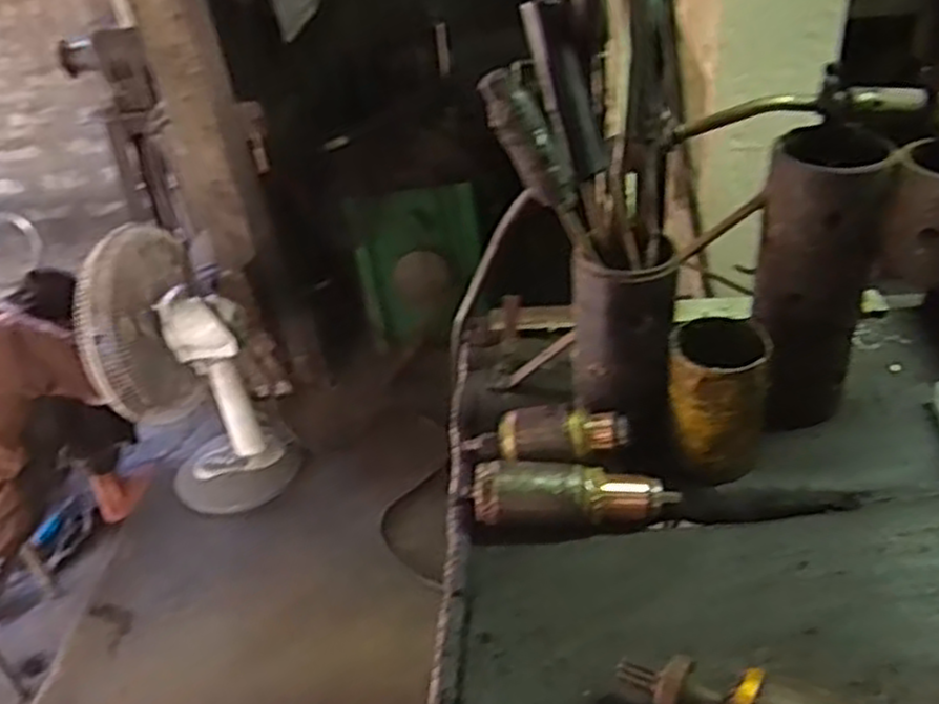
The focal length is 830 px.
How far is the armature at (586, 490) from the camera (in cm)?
64.4
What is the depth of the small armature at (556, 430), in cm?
67.1
